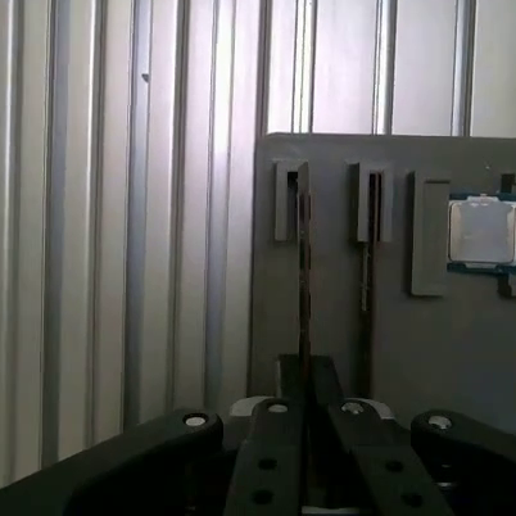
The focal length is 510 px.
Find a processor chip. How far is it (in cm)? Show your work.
Position in the image: (485, 221)
Endpoints: (486, 195), (486, 272)
Apparent span = 272 - 195 = 77 px
Physical span ≈ 3.6 cm
Distance from the camera = focal length × physical span / apparent span = 510 × 3.6 / 77 = 23.8 cm
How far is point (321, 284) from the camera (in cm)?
24.0
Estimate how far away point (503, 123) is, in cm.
24.9
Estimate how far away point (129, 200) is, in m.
0.25
